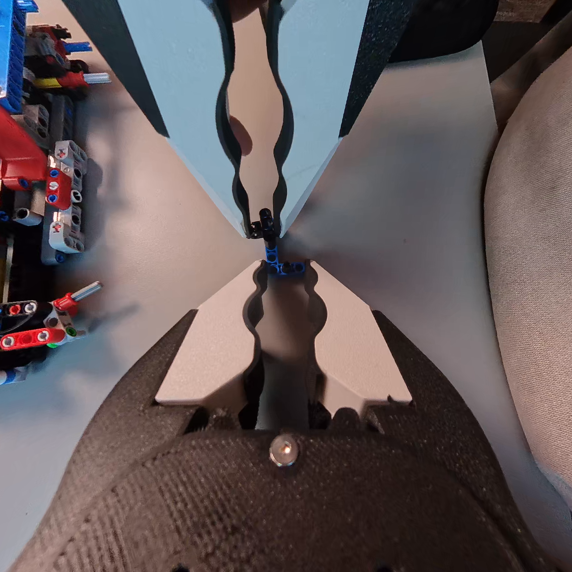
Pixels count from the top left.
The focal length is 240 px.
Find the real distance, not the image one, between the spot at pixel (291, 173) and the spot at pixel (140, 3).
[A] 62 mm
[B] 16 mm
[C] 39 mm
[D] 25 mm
A
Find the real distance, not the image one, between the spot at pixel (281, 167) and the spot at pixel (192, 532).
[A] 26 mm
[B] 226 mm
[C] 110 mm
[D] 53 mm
C
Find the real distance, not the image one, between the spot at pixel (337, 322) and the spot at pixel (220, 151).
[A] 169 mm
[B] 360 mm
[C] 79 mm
C
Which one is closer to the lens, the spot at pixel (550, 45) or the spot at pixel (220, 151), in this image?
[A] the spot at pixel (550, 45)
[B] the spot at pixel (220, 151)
B
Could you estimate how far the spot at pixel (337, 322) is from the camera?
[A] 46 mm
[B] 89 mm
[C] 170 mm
B
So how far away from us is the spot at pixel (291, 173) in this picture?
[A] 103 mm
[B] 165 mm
A
